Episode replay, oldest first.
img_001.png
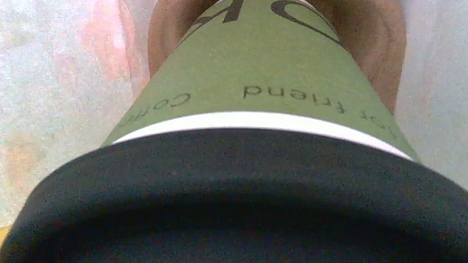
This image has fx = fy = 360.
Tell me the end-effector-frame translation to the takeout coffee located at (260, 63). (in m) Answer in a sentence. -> The gripper-frame move from the fingertips to the takeout coffee located at (260, 63) is 0.002 m right, 0.043 m up and 0.007 m forward.
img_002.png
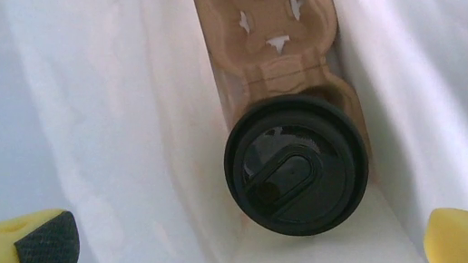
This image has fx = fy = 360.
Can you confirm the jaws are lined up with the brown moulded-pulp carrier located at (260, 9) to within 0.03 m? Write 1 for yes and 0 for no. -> 1
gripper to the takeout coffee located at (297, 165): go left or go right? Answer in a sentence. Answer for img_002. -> To line up with the takeout coffee located at (297, 165), the gripper must shift right.
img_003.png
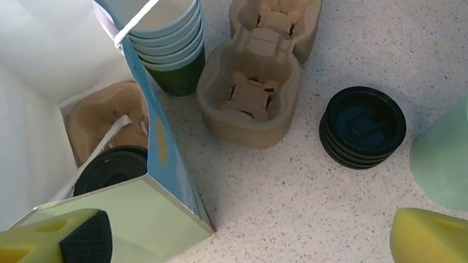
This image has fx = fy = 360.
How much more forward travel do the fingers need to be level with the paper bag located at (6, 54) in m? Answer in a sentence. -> Looking down the gripper's axis, the fingertips are behind the paper bag located at (6, 54) by 0.238 m.
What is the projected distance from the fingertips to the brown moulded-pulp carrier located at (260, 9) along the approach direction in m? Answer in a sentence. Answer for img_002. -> The gripper's remaining advance to be level with the brown moulded-pulp carrier located at (260, 9) is 0.260 m.
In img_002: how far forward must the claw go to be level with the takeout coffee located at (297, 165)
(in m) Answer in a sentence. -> Counting only the direction the gripper points, the takeout coffee located at (297, 165) is ahead of the jaw tips by 0.102 m.
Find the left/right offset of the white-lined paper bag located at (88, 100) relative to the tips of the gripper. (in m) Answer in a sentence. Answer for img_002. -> Centering the tool tip on the white-lined paper bag located at (88, 100) calls for a sideways translation of 0.069 m left.
